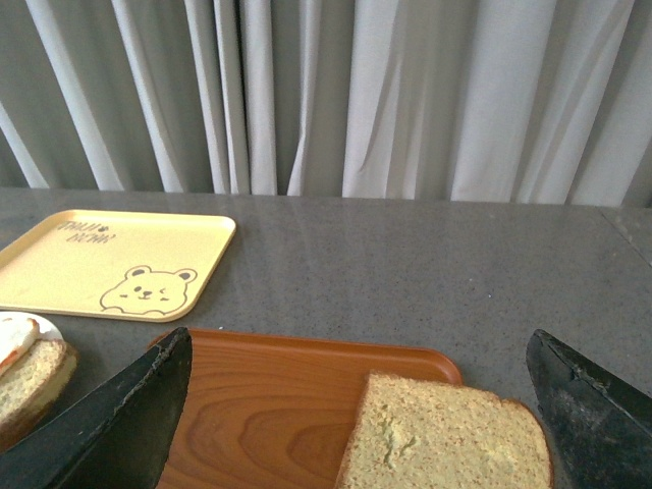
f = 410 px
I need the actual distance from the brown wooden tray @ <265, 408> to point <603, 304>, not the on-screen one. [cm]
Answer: 39.9
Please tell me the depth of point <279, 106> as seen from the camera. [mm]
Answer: 634
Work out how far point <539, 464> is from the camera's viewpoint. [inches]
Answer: 11.2
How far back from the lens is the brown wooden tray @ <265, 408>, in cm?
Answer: 35.9
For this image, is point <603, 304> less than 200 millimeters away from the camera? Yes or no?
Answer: no
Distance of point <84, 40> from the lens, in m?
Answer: 0.612
